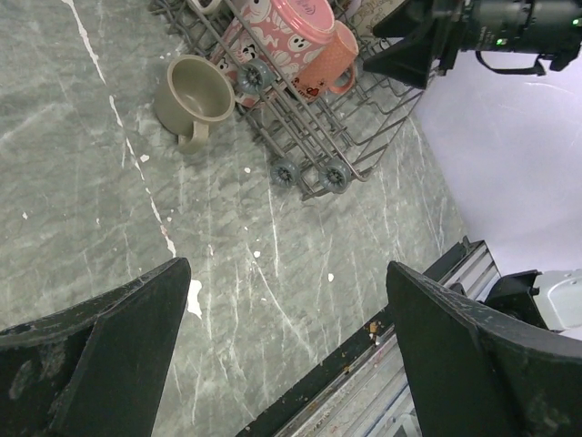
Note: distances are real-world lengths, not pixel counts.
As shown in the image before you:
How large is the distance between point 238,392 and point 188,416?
0.05 m

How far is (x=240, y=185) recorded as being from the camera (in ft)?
1.26

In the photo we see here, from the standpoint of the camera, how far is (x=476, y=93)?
68.7 centimetres

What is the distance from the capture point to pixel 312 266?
41.6cm

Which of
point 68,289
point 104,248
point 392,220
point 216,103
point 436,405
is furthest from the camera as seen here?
point 392,220

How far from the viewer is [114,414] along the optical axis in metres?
0.09

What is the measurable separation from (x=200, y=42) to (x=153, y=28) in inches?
2.11

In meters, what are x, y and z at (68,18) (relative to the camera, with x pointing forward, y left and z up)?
(0.315, 0.198, 0.181)

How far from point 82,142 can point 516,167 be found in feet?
2.35

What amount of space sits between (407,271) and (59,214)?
257 mm

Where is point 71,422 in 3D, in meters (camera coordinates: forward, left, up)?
(0.070, 0.044, -0.040)

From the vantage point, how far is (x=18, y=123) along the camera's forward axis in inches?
10.46

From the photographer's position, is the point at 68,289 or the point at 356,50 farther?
the point at 356,50

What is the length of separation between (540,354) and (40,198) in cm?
30.5

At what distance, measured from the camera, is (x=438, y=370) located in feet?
0.32

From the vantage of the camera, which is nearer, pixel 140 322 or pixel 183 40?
pixel 140 322

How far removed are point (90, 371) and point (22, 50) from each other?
1.042 feet

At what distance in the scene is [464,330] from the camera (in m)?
0.08

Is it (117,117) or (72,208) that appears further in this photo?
(117,117)

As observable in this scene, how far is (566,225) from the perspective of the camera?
2.133 feet

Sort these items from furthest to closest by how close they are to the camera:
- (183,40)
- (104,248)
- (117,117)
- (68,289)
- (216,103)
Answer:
(183,40) > (216,103) > (117,117) > (104,248) > (68,289)

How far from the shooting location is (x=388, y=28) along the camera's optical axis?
0.43 meters

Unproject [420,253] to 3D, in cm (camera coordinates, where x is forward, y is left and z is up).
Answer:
(57.8, -21.2, -5.3)
